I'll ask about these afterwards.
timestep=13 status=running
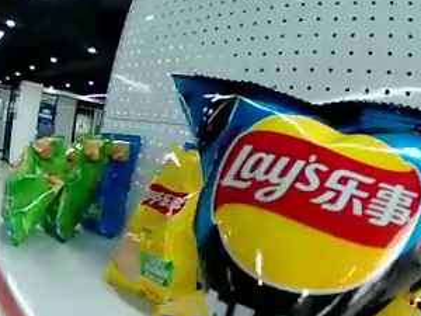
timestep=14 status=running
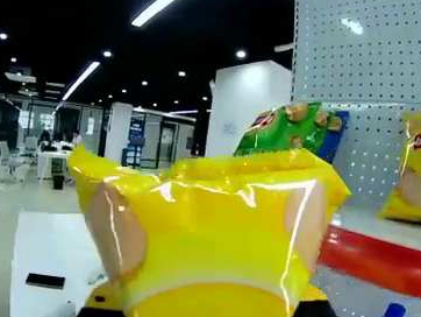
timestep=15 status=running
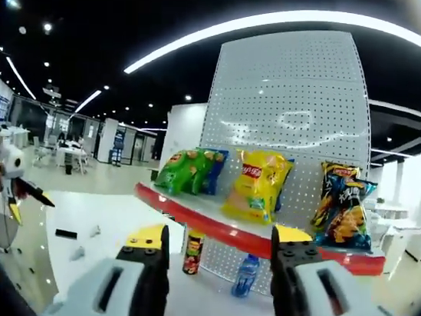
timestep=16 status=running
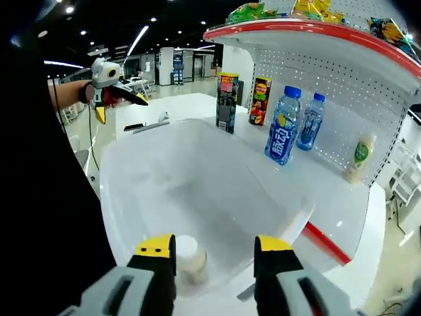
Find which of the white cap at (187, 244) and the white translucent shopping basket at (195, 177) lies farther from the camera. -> white translucent shopping basket
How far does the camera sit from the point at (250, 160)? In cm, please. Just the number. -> 32.8
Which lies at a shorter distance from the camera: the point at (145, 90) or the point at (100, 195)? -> point at (100, 195)
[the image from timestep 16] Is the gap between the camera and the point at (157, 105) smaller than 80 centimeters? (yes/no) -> no
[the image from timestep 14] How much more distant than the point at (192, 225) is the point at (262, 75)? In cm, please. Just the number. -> 288.5
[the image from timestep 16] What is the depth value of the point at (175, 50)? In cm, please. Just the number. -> 569.0
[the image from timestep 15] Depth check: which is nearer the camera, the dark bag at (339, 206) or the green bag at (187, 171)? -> dark bag
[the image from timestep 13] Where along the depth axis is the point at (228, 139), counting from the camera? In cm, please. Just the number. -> 8.5
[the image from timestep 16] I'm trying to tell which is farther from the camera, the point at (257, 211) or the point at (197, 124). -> point at (197, 124)
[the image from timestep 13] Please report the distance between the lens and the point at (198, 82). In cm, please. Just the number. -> 10.6
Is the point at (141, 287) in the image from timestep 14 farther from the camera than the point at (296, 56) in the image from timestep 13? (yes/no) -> no
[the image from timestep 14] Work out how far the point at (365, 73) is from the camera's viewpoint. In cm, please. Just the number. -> 43.7
